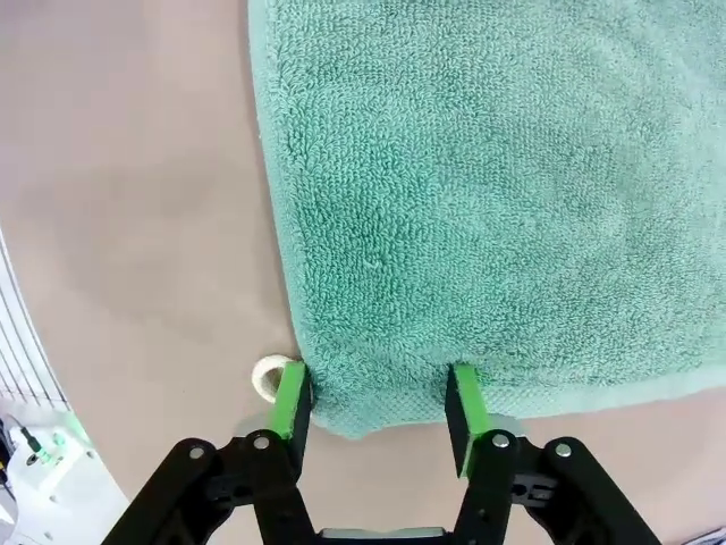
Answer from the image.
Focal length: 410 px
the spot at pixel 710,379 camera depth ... 0.152 meters
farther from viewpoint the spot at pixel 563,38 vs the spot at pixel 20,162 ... The spot at pixel 20,162
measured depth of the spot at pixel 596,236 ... 0.126 meters
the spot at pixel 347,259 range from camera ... 0.133 meters
